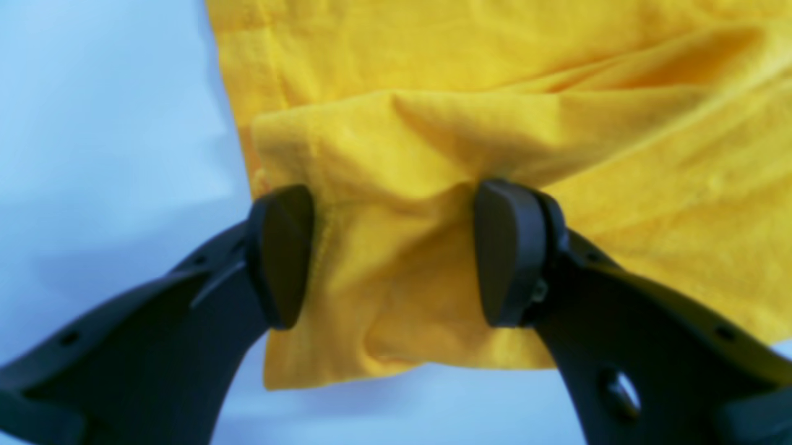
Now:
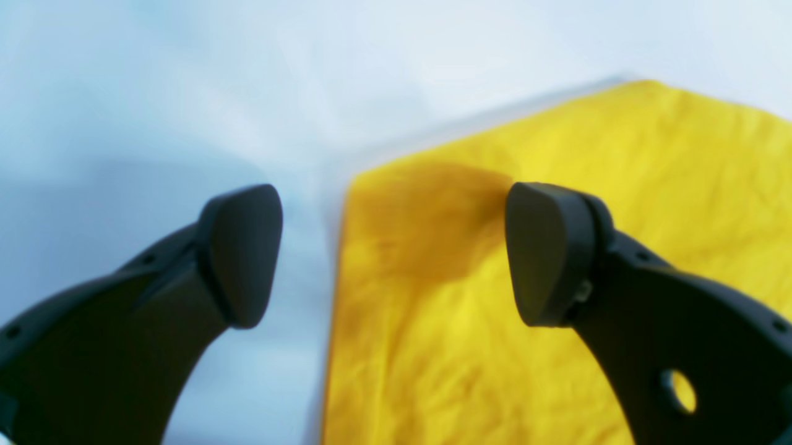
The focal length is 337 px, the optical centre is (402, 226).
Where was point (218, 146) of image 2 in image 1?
out of view
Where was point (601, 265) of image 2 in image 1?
on the gripper
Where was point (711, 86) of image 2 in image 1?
out of view
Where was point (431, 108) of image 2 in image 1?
out of view
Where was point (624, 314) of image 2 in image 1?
on the gripper
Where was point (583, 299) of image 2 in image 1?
on the gripper
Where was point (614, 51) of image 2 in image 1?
out of view
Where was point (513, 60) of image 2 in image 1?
out of view
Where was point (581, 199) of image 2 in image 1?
on the gripper
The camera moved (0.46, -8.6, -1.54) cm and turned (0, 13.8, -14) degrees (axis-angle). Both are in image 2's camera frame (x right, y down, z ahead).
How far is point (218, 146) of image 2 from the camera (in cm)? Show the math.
Match in image 1: out of view, so can't triangulate
Depth ≈ 13.8 cm
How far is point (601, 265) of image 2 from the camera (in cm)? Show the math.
Match in image 1: it moves with the camera, so can't triangulate
Depth ≈ 7.2 cm
